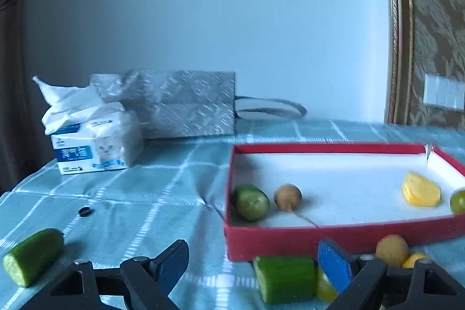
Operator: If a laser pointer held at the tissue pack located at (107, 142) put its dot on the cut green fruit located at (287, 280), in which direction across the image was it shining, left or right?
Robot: right
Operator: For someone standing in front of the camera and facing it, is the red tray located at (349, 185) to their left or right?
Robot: left
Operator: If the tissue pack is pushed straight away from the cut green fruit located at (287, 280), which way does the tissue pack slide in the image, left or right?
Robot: left
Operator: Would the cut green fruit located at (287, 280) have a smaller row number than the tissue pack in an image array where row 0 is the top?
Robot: no
